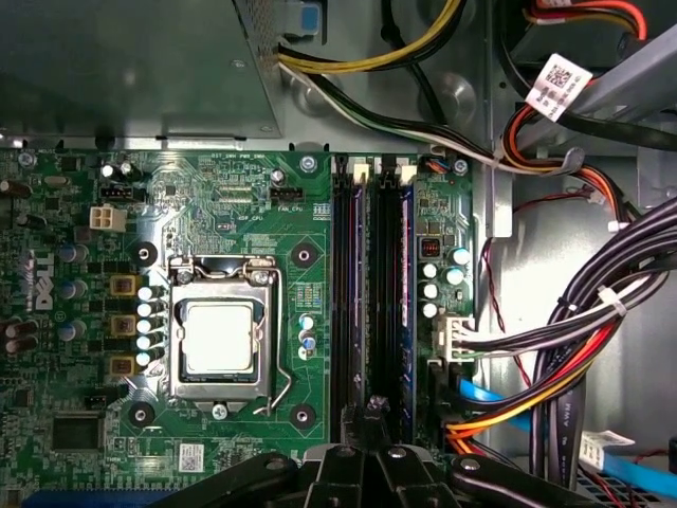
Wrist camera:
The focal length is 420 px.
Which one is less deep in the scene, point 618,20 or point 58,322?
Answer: Point 618,20
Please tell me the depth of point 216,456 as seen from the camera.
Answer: 19.4 cm
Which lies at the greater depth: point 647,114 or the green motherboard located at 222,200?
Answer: The green motherboard located at 222,200
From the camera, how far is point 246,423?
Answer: 19.4 cm
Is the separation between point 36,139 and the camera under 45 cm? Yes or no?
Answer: Yes
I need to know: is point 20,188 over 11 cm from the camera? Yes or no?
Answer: Yes
